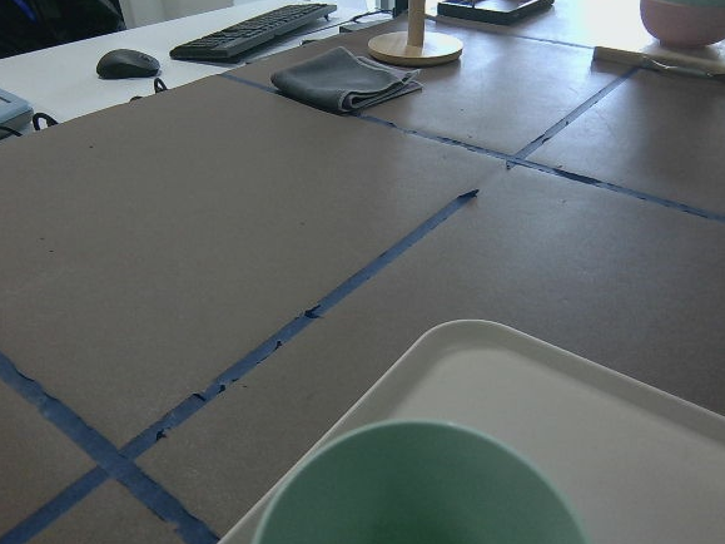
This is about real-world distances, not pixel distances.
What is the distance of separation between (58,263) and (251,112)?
285 millimetres

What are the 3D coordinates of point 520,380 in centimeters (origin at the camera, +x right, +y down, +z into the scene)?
(7.9, 5.4, 28.9)

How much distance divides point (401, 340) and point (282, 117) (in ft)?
1.16

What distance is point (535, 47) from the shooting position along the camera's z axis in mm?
802

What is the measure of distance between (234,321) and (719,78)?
654mm

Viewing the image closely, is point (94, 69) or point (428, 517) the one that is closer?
point (428, 517)

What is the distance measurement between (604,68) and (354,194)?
17.58 inches

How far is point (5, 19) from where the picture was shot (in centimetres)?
125.4

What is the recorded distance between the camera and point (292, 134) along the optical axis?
1.830ft

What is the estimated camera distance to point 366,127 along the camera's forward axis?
1.872 feet

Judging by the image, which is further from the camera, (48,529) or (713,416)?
(713,416)

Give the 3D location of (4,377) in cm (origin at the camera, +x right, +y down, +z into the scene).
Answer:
(-18.3, 5.4, 30.1)

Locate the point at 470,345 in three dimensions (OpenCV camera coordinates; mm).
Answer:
(58, 39, 310)

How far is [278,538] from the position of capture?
0.16 meters

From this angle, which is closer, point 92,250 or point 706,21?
point 92,250

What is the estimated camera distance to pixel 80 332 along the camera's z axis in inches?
12.95

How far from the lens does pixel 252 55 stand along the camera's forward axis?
1094 mm

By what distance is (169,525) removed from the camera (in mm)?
232

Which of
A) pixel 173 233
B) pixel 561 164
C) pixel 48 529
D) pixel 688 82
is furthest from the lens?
pixel 688 82

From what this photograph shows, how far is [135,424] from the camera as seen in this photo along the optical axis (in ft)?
0.90

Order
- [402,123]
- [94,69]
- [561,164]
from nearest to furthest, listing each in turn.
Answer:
[561,164], [402,123], [94,69]

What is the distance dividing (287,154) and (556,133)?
0.26 m
